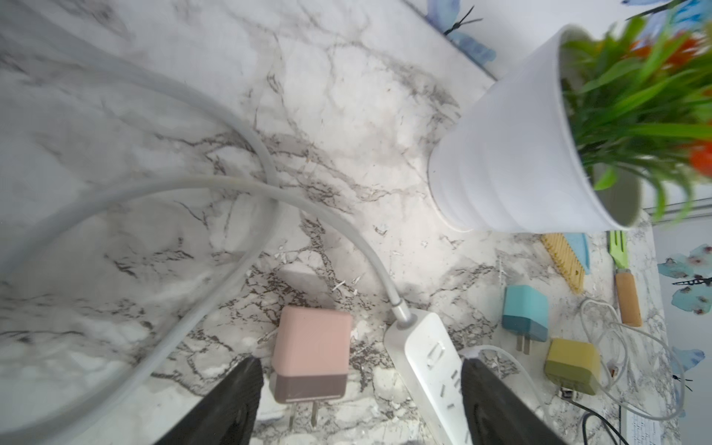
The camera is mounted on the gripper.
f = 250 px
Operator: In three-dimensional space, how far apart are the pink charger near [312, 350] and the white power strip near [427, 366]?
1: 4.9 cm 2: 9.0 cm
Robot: 2
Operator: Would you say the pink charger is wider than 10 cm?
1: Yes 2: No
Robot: 2
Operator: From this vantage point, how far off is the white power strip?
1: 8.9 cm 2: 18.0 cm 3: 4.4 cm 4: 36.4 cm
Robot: 2
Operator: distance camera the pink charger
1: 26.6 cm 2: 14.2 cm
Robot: 2
